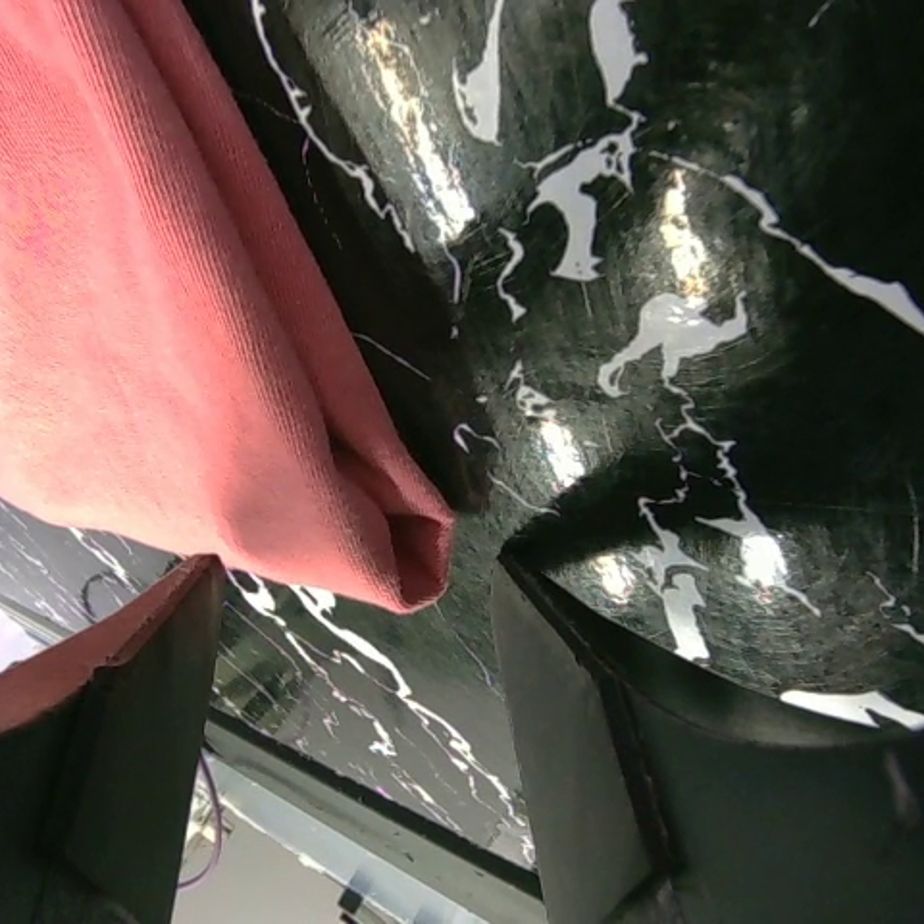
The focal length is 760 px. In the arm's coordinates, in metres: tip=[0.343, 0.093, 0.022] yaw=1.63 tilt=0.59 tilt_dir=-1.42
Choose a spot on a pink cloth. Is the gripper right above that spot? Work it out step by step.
Pink cloth: pixel (12, 203)
Spot straight below the gripper: (354, 568)
Gap right in the image ≈ -0.066 m
Gap up in the image ≈ 0.059 m
Image right, in the arm's axes = (cos(yaw), sin(yaw)) = (cos(1.63), sin(1.63)) = (-0.059, 0.998)
Image up, in the arm's axes = (-sin(yaw), cos(yaw)) = (-0.998, -0.059)
Move = gap right × image right + gap up × image up = -0.066 × (-0.059, 0.998) + 0.059 × (-0.998, -0.059) = (-0.055, -0.069) m
Target = tip + move = (0.343, 0.093) + (-0.055, -0.069) = (0.288, 0.024) m
Distance to move = √((-0.055)² + (-0.069)²) = 0.088 m
Lined up (within 0.02 m)? 0.088 ≥ 0.02, so no
